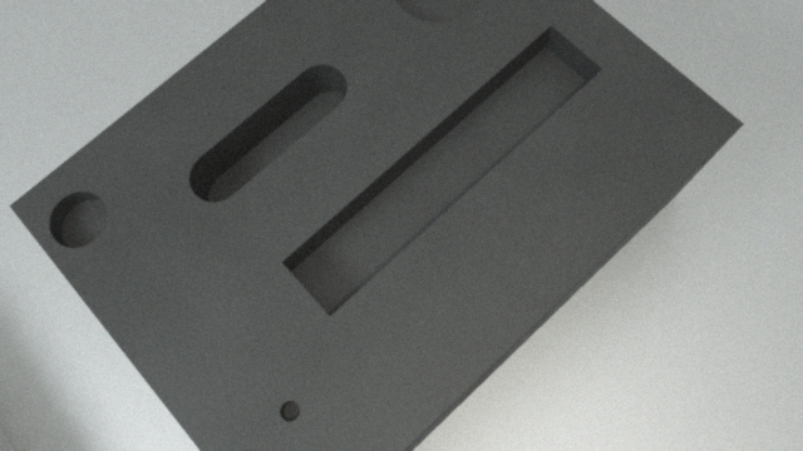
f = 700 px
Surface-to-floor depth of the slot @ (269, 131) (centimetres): 2.0
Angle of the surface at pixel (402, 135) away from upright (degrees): 90
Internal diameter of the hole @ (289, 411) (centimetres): 0.6
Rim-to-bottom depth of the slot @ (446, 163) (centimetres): 1.4
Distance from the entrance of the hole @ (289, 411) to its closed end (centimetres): 0.6
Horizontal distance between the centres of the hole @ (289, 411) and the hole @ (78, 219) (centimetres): 9.8
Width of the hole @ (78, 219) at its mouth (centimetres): 2.0
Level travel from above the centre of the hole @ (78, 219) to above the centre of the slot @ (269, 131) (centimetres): 7.1
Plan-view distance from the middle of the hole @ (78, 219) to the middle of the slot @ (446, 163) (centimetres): 12.6
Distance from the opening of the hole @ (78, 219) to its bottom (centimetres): 0.8
